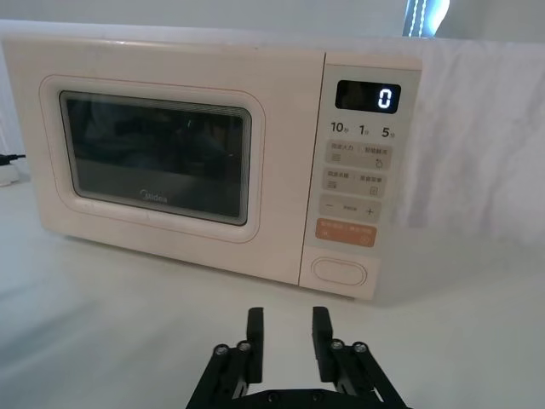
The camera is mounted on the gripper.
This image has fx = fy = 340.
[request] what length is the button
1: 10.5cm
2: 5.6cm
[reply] 2
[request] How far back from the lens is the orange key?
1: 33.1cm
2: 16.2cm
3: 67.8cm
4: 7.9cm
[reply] 1
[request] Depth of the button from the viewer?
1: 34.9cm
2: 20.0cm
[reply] 1
